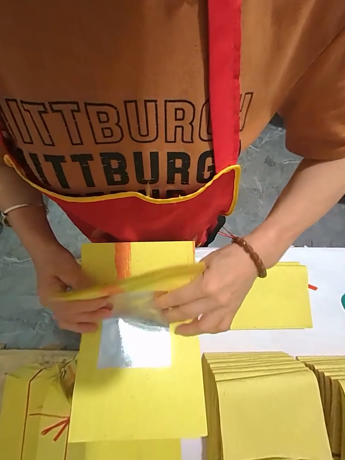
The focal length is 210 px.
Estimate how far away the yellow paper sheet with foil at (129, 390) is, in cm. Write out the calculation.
Edges: (137, 243), (137, 440)
Actual size ~ 24.9 cm
Apparent size = 440 - 243 = 197 px
Distance from the camera = focal length * actual size / apparent size = 210 * 24.9 / 197 = 26.5 cm
